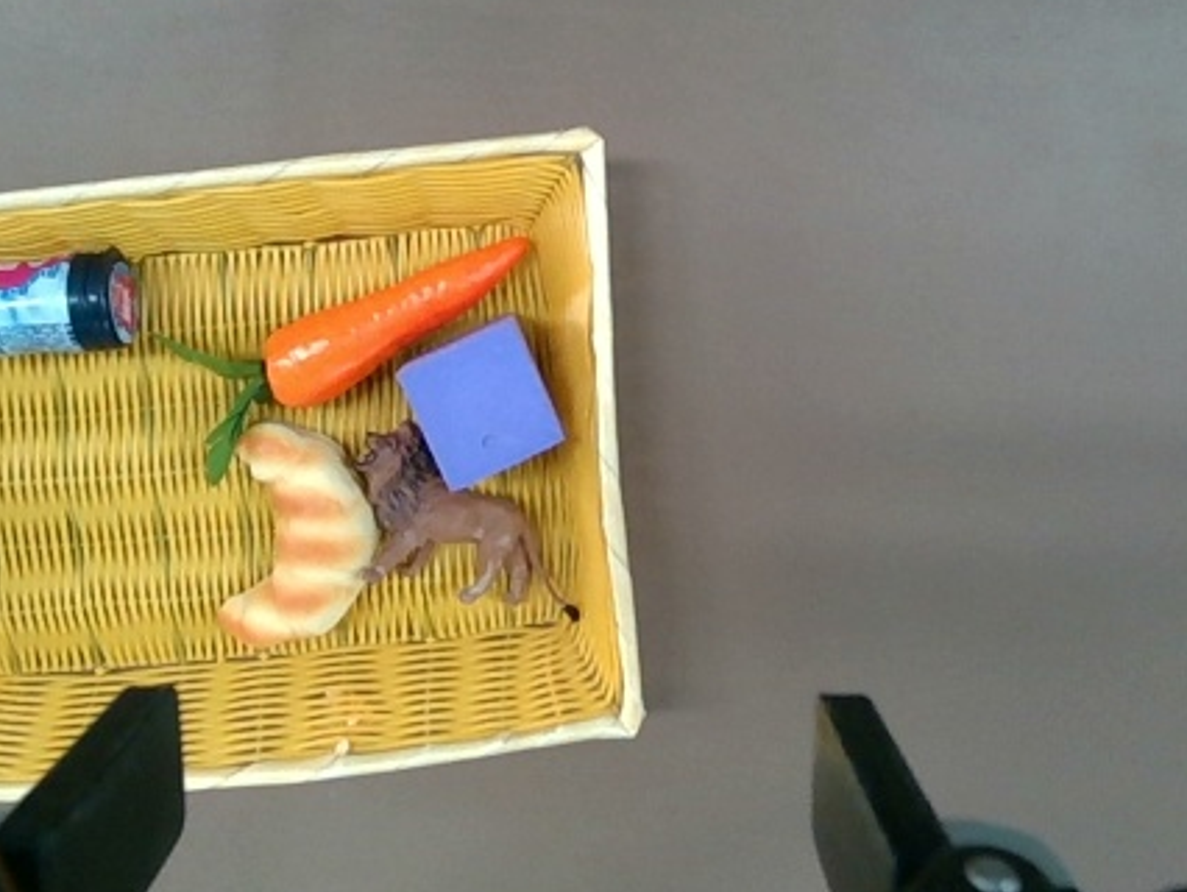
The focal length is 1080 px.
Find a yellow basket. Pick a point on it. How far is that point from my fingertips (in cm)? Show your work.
Where the fingertips would meet: pixel (509, 718), depth ~ 16.4 cm
Yellow basket: pixel (20, 544), depth ~ 55.7 cm
Forward = object depth - fingertip depth = 55.7 - 16.4 = 39.3 cm
Right of the fingertips ~ -28.0 cm
Down from the fingertips ~ 5.4 cm
Distance = sqrt(forward**2 + right**2 + down**2) = sqrt(39.3**2 + (-28.0)**2 + 5.4**2) = 48.6 cm
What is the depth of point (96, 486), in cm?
55.4
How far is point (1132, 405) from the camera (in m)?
0.575
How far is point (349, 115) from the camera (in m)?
0.545
